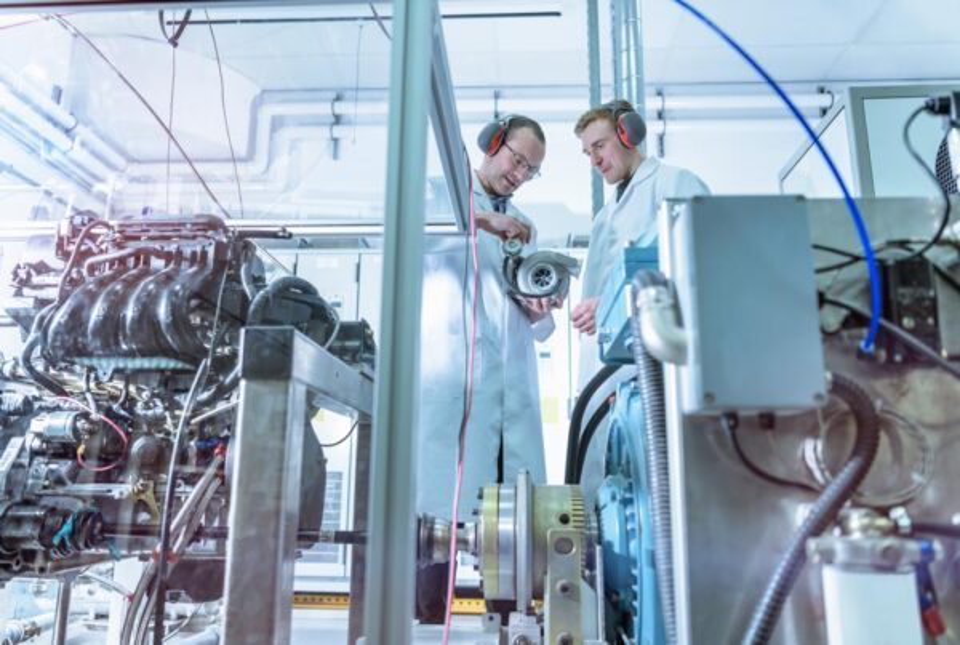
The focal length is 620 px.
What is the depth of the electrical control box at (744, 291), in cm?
54.9
